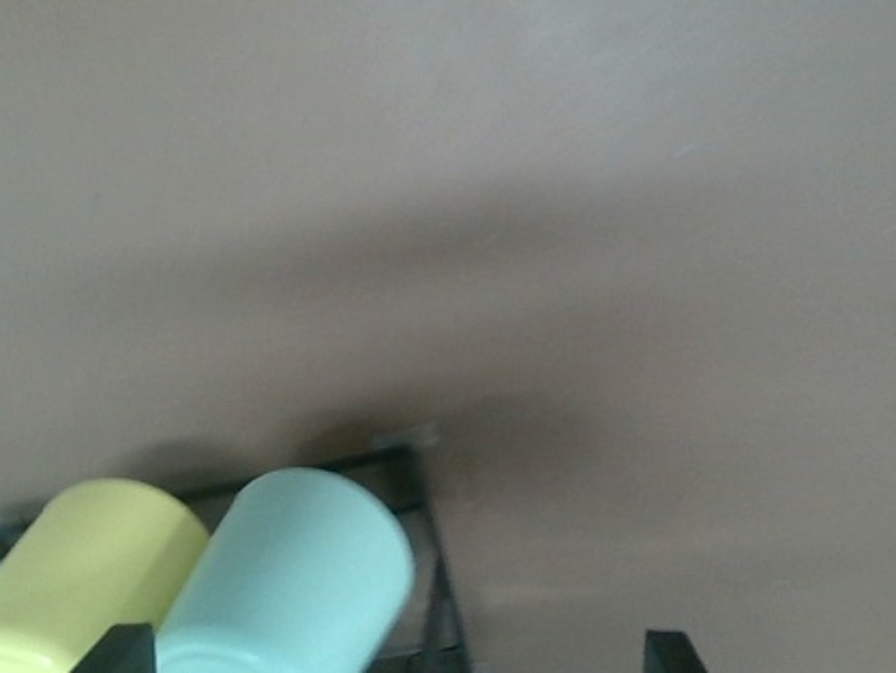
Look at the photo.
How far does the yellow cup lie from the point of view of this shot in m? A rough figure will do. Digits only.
0.28
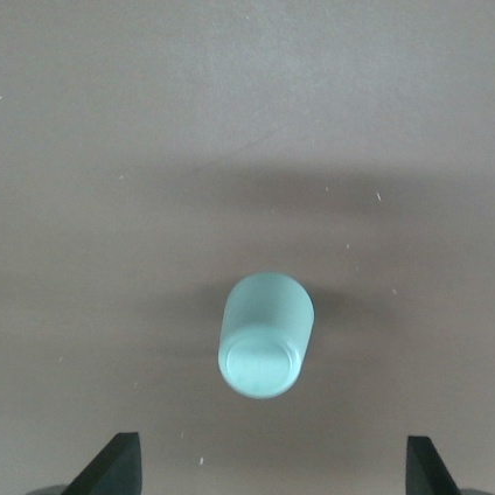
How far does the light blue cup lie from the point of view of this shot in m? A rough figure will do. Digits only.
0.30
